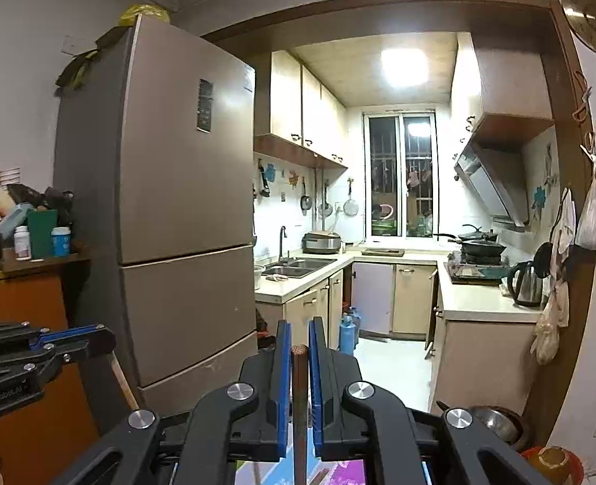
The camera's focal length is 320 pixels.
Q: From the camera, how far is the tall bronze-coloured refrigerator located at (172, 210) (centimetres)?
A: 84.2 cm
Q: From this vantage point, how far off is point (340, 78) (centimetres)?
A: 241.3 cm
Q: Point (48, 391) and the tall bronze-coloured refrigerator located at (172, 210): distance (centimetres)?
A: 69.0 cm
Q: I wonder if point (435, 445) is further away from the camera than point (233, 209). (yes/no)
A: No
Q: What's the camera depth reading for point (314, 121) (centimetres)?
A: 234.4 cm
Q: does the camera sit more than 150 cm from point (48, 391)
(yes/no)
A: No
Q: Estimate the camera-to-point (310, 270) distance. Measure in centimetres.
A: 228.9 cm
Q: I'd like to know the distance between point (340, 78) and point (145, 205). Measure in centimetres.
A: 221.1 cm
